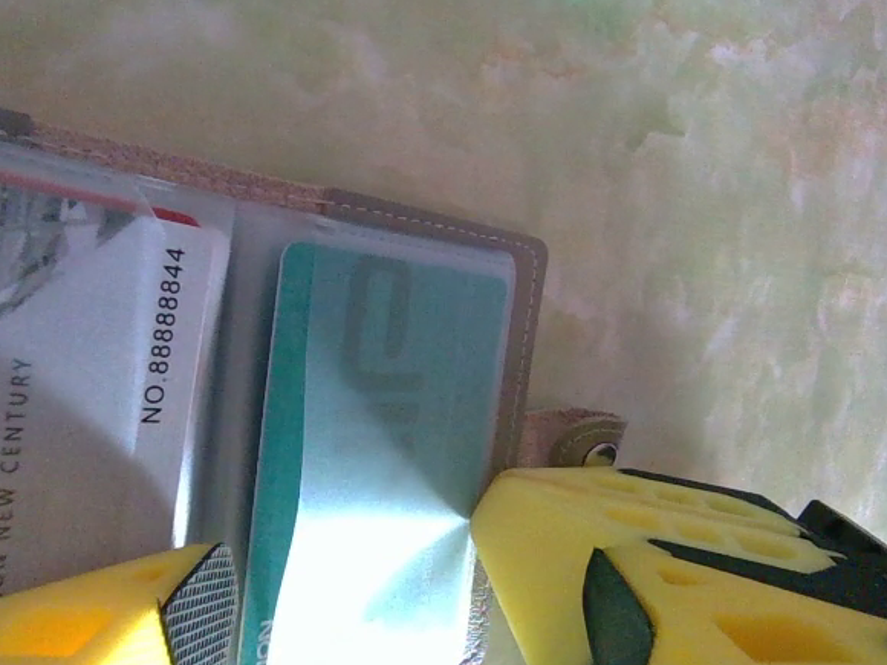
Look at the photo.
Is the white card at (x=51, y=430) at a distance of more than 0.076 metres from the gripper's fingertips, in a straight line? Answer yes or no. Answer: No.
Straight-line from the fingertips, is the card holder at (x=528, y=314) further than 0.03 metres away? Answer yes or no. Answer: Yes.
